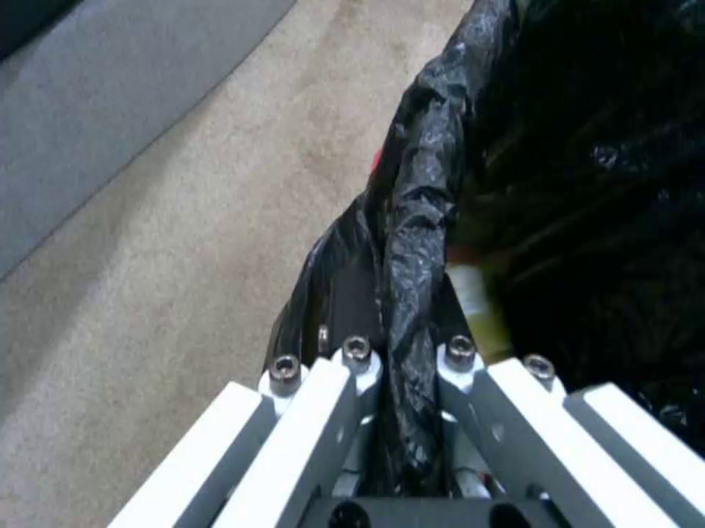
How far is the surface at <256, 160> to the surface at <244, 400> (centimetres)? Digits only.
53.2
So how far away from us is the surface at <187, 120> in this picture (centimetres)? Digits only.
58.8
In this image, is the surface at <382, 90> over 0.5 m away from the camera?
yep
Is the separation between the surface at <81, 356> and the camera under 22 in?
yep
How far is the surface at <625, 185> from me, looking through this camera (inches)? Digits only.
7.4
